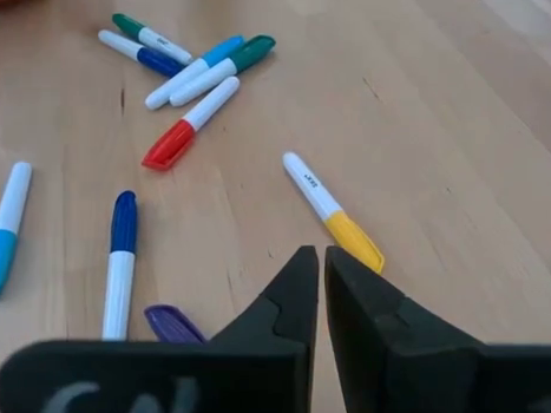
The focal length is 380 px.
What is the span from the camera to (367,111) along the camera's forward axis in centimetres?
25.0

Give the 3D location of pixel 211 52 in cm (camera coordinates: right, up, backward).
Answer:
(-4.6, 11.1, -27.6)

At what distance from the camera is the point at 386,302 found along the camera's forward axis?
7.2cm

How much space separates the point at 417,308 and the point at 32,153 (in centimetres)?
26.6

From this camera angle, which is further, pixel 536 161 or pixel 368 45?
pixel 368 45

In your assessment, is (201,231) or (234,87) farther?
(234,87)

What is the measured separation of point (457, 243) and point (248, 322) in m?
0.165

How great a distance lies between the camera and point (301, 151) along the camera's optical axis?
0.775 ft

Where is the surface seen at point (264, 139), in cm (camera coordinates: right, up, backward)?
(-0.7, 4.2, -24.4)

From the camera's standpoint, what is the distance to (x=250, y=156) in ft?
0.780

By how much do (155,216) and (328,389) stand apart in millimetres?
130

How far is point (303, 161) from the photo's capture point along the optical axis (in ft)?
0.764

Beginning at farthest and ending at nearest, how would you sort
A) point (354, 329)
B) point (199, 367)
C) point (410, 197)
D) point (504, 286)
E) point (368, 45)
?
point (368, 45)
point (410, 197)
point (504, 286)
point (354, 329)
point (199, 367)

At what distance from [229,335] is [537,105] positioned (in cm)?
26.6

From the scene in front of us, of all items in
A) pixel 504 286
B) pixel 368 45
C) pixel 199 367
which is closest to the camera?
pixel 199 367

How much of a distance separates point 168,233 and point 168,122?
3.33 inches

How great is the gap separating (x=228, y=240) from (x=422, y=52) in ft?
0.650

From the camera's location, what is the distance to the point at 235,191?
0.738 ft

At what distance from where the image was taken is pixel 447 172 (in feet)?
0.722

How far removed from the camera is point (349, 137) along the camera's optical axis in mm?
239

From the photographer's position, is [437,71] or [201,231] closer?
[201,231]

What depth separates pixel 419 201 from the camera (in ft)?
0.695

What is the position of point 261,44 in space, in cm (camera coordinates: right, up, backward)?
(-1.0, 11.8, -27.8)
